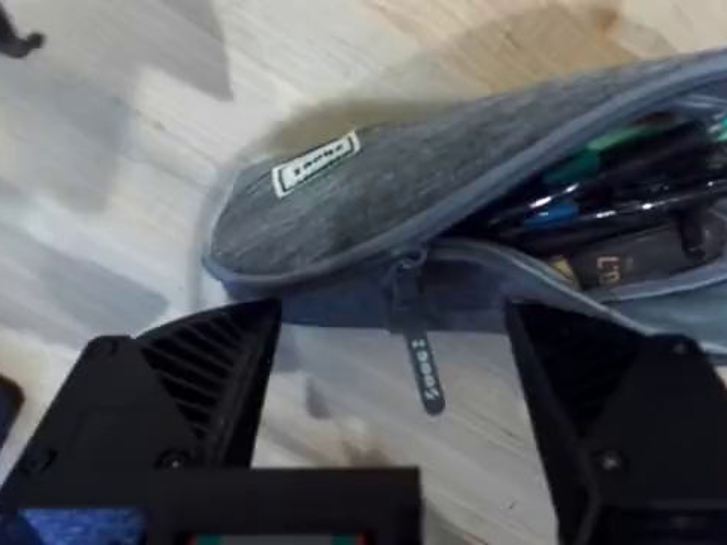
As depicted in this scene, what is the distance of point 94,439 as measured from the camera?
0.14 meters

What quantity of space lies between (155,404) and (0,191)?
176 mm

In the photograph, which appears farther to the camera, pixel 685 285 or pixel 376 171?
pixel 685 285

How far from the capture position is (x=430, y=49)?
24.4 cm

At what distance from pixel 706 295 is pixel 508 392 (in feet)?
0.34

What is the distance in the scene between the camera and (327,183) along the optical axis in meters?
0.20

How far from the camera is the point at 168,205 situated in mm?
262

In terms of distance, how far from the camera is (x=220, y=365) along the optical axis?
0.564 feet

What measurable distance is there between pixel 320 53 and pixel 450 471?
217 mm

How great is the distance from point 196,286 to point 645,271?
0.668 ft

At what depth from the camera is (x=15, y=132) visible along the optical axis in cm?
25.6

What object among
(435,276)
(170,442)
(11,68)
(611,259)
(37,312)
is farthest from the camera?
(37,312)

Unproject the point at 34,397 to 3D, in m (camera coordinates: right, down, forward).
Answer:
(-0.165, 0.063, 0.285)

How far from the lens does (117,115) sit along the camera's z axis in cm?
25.3

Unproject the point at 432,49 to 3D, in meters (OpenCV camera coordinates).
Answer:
(0.031, -0.099, 0.244)

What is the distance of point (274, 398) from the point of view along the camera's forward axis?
0.28 meters

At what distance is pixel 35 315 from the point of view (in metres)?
0.28

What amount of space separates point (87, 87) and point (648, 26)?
0.824ft

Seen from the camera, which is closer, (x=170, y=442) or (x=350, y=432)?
(x=170, y=442)

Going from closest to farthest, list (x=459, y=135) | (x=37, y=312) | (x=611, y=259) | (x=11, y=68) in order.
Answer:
(x=459, y=135)
(x=611, y=259)
(x=11, y=68)
(x=37, y=312)

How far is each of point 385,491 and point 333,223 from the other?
0.10m

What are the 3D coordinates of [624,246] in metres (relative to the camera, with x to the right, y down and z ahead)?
(0.108, -0.011, 0.224)

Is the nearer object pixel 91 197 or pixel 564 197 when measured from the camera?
pixel 564 197
